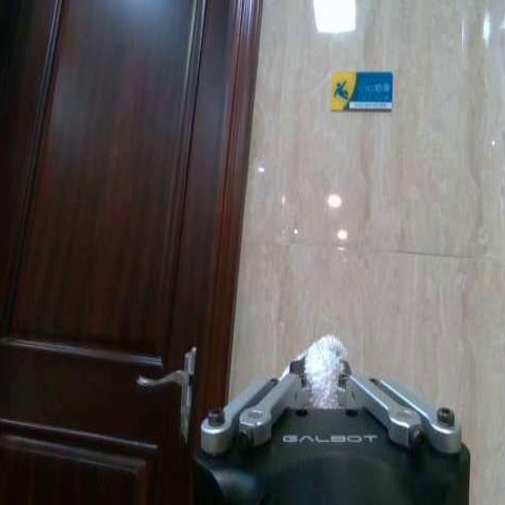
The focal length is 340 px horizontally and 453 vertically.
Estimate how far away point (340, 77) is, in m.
0.696
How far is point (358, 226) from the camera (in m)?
0.647
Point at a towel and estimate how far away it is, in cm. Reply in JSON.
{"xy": [325, 370], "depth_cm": 19.8}
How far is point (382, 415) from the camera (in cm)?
14.6
